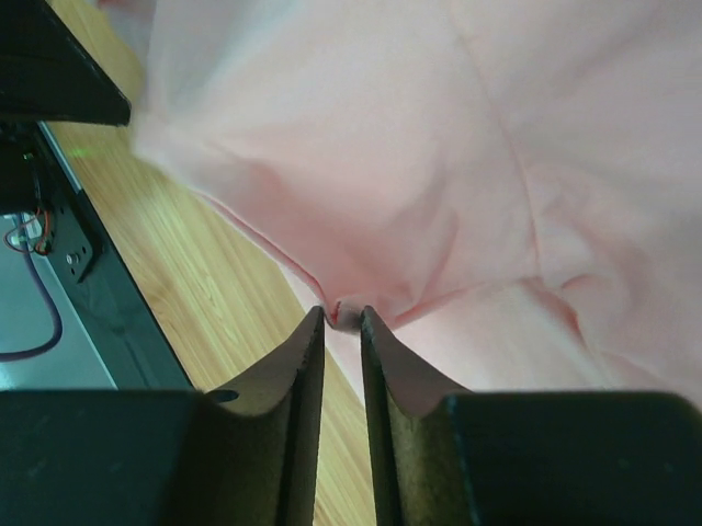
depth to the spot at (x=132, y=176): 30.5cm
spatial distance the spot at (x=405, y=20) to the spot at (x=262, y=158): 9.2cm
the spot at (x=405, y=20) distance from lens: 14.7cm
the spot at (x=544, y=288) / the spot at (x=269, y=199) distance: 12.8cm
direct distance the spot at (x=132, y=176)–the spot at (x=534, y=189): 27.5cm
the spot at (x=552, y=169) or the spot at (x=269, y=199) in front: the spot at (x=552, y=169)
